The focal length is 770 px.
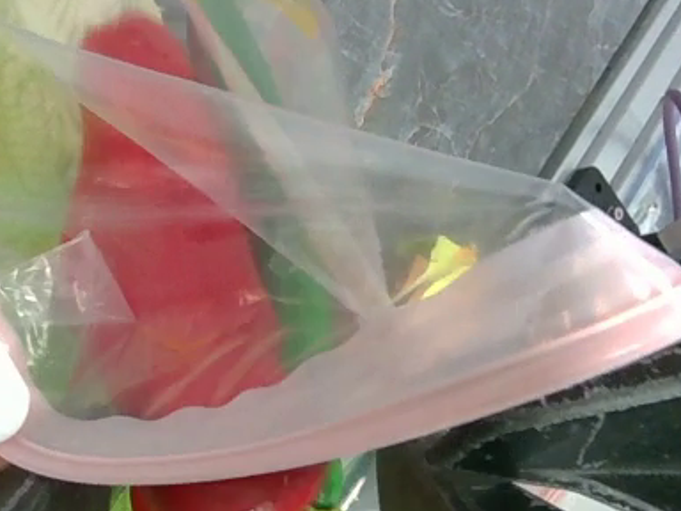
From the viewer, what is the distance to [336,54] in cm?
40.6

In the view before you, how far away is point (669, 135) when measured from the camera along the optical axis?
22.11 inches

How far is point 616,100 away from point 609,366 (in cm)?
49.0

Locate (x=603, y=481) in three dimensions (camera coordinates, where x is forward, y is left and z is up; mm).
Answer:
(106, -35, -31)

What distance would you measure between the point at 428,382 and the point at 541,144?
0.426 m

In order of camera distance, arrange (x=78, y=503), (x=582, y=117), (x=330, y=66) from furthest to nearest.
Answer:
(x=582, y=117) > (x=330, y=66) > (x=78, y=503)

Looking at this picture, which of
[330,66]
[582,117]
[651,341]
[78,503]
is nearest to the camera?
[651,341]

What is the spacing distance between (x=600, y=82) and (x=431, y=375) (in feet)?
1.601

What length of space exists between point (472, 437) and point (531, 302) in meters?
0.020

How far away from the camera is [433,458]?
0.362 feet

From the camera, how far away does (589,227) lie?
8.9 centimetres

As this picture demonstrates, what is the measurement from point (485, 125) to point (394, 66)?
0.072 m

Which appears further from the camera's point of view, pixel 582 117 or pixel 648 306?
pixel 582 117

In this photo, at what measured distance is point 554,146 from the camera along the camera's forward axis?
504 mm

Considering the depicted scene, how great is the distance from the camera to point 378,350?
10.4cm

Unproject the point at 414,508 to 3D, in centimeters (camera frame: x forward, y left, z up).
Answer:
(11.1, -1.1, -3.7)

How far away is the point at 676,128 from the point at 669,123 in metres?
0.010

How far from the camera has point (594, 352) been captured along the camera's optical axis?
87 millimetres

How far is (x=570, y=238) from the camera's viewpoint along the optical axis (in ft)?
0.295

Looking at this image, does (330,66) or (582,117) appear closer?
(330,66)

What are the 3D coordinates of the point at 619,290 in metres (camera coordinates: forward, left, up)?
(0.088, -0.030, -0.004)

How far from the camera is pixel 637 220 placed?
1.783 feet

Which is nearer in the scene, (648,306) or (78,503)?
(648,306)
